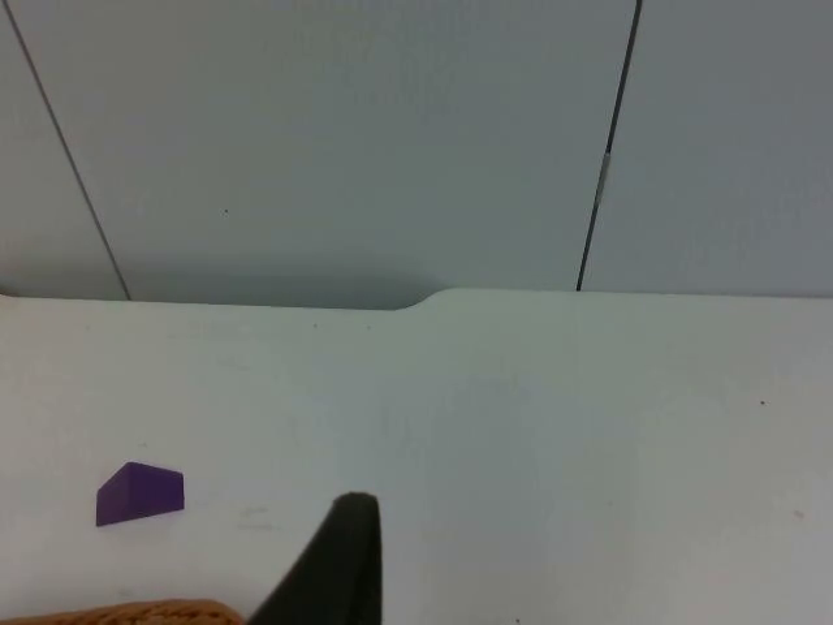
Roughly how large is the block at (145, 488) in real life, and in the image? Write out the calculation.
True span ≈ 5.9 cm
Opposite edges: (97, 498), (182, 481)
Apparent span = √((182 - 97)² + (498 - 481)²) = 87 px
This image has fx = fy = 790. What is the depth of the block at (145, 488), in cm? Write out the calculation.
Depth = focal length × true span / apparent span = 790 × 5.9 / 87 = 53.6 cm
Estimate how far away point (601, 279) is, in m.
0.674
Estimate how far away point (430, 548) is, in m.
0.534
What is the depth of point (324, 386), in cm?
62.9
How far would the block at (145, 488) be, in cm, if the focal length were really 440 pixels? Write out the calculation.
Depth = focal length × true span / apparent span = 440 × 5.9 / 87 = 29.8 cm
